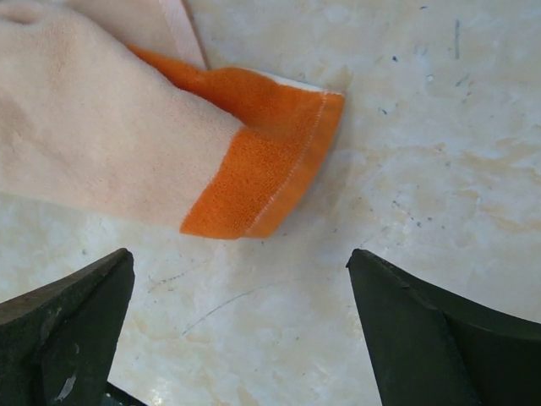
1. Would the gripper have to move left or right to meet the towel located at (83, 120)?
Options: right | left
left
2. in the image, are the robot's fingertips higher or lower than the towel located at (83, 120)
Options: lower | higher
lower
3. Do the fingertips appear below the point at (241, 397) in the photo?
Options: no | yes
no
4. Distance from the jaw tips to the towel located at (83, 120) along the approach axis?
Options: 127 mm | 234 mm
127 mm
